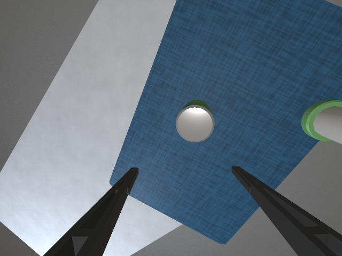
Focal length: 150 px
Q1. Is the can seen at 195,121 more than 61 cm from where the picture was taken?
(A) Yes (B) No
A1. B

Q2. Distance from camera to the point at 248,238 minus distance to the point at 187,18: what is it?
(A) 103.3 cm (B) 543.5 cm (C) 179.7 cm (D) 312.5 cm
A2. A

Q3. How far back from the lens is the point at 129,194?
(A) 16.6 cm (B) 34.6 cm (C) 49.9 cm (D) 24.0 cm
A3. C

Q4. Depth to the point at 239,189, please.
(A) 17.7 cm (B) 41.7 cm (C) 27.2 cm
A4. B

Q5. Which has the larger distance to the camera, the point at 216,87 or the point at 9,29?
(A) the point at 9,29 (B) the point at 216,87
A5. A

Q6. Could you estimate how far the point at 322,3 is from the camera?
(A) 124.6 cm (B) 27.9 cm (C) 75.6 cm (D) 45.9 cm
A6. B

